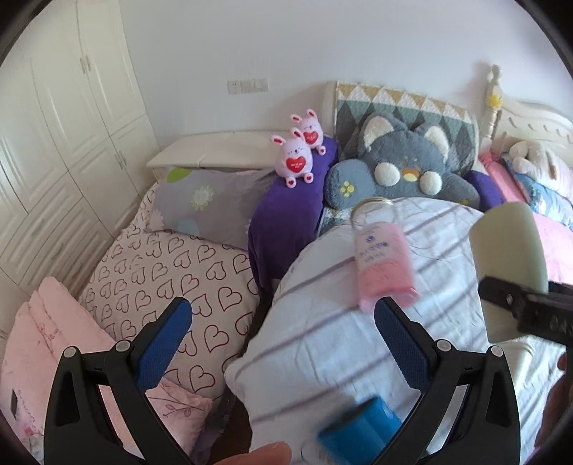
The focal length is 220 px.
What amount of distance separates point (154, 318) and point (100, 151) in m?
1.243

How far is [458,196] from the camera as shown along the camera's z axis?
612 mm

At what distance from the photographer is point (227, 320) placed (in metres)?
0.672

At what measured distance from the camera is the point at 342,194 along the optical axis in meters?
0.752

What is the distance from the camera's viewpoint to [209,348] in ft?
2.008

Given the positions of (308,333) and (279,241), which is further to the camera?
(279,241)

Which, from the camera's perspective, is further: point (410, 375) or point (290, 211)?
point (290, 211)

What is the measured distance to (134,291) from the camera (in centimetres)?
77.5

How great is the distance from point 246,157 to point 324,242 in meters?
0.859

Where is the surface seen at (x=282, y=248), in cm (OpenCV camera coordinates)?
(0.2, 3.6, 59.9)

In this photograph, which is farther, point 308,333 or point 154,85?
point 154,85

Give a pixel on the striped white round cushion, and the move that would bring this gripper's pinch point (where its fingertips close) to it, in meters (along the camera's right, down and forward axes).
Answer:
[340, 340], offset (0.063, 0.076, 0.078)

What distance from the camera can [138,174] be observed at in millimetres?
1453

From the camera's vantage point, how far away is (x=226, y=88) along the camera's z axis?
1.075m

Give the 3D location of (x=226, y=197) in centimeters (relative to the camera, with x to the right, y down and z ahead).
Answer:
(-22.3, -15.6, 87.0)

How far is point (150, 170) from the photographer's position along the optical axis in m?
1.561

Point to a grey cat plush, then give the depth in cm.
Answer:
(401, 168), 69.9 cm

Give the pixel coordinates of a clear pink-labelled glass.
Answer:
(381, 258)

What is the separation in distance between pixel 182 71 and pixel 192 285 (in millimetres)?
1313

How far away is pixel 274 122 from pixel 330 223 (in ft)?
2.497
